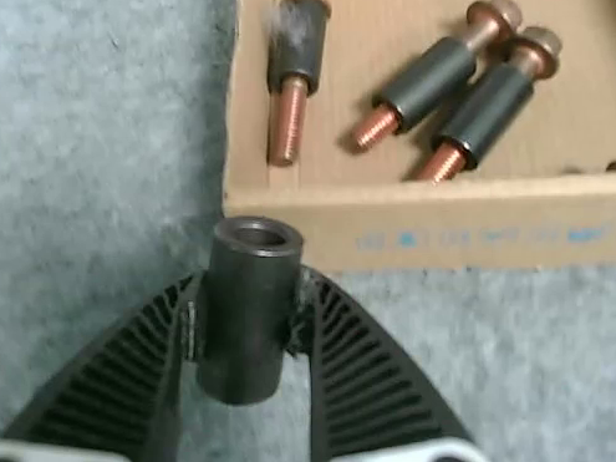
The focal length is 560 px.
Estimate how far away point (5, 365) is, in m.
0.178
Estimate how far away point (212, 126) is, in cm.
20.9
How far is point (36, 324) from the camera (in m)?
0.182
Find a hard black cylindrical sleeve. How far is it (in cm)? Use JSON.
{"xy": [244, 334], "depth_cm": 11.7}
